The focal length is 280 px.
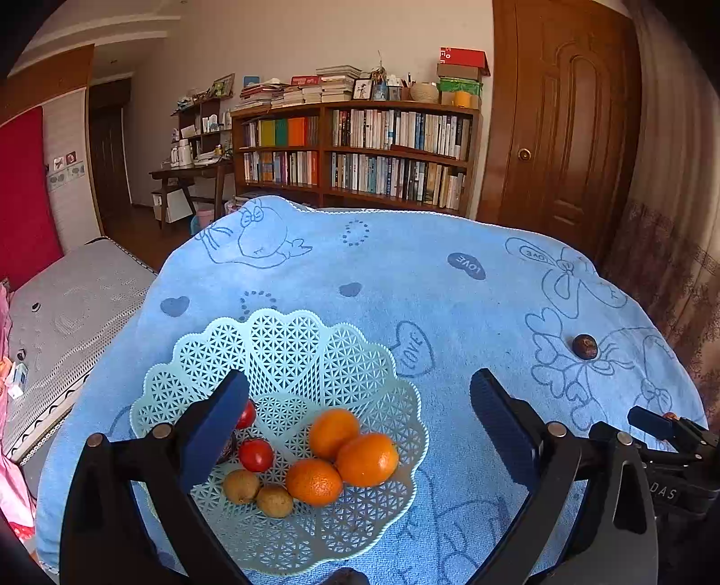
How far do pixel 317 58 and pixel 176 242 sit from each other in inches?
81.67

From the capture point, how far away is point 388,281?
1.289 ft

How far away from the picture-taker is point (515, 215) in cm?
128.1

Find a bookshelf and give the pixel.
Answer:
[355,152]

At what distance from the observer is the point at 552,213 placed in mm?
1158

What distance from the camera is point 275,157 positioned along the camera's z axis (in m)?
1.65

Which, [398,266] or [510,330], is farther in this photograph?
[398,266]

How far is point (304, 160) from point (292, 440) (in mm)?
1679

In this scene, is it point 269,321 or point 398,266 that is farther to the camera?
point 398,266

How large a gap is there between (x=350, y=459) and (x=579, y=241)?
160.7 centimetres

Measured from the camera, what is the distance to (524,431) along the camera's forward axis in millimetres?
66

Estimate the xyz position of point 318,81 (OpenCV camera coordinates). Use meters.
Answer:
(-0.209, -1.168, 1.175)

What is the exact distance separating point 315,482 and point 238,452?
2.59 inches

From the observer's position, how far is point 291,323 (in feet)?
0.82

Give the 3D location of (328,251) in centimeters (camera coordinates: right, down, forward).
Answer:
(-4.7, -7.2, 45.9)

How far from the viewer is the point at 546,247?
0.51 m

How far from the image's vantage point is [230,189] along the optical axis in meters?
1.93

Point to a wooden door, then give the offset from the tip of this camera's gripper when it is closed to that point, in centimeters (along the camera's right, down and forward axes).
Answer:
[562,126], offset (103.4, -88.4, 77.6)

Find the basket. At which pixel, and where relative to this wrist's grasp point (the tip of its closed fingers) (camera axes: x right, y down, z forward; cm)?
[288,355], offset (-6.4, 2.2, 12.0)

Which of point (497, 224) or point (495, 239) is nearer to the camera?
point (495, 239)
